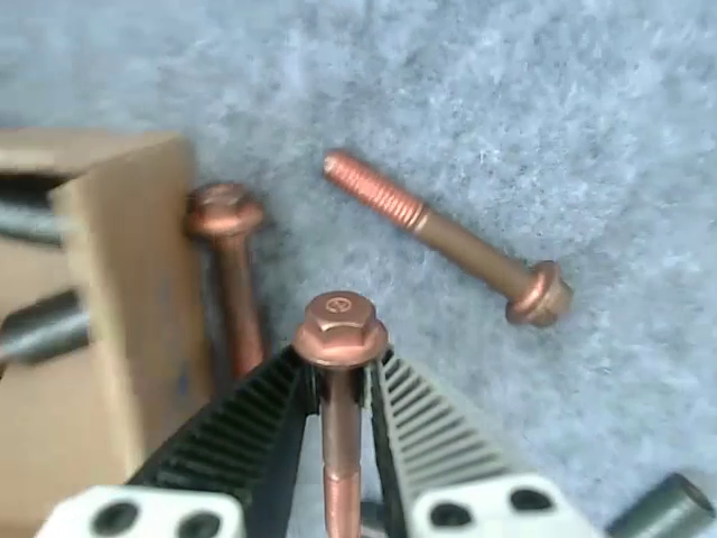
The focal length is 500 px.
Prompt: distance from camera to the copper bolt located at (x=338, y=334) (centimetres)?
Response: roughly 11.0cm

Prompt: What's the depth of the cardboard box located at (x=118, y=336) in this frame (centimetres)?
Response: roughly 10.0cm

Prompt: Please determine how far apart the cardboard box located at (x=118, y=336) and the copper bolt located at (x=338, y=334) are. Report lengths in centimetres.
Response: roughly 4.4cm

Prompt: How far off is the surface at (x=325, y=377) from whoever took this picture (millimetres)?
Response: roughly 115mm

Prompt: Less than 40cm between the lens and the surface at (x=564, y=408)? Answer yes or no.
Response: yes

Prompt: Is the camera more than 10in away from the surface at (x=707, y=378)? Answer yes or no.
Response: no

